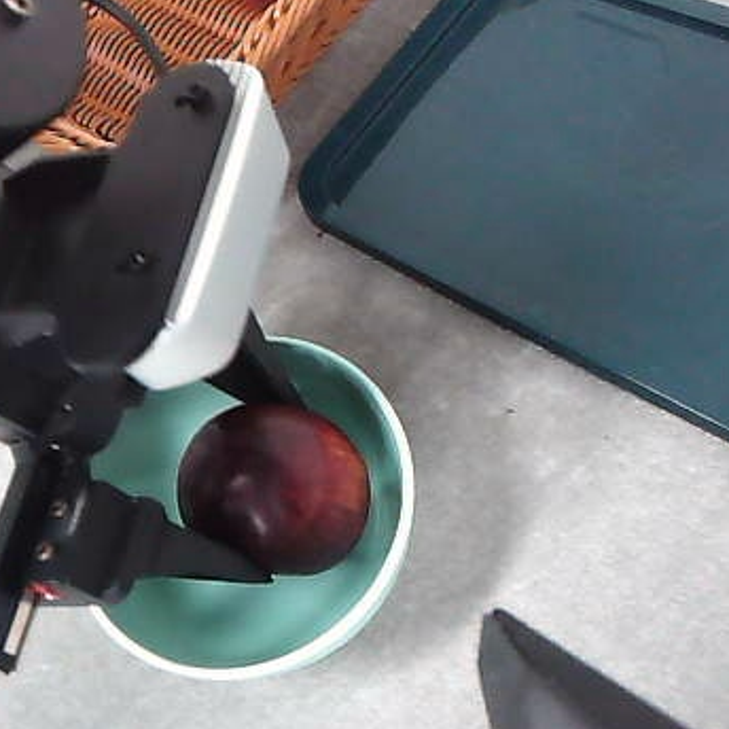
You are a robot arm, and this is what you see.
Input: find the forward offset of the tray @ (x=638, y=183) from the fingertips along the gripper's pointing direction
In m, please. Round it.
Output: 0.28 m ahead.
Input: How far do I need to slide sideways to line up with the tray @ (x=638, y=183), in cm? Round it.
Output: Estimate: 16 cm right.
